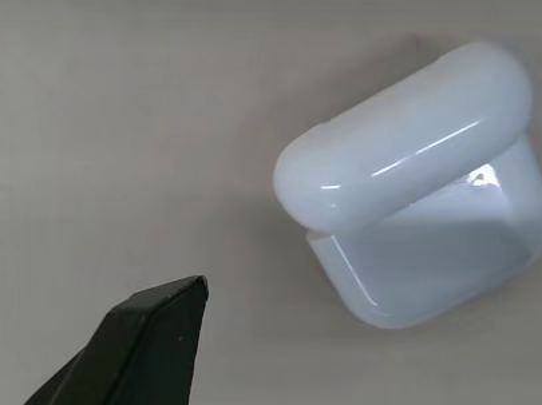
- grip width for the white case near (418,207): 4.6 cm
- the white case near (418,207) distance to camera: 10.0 cm
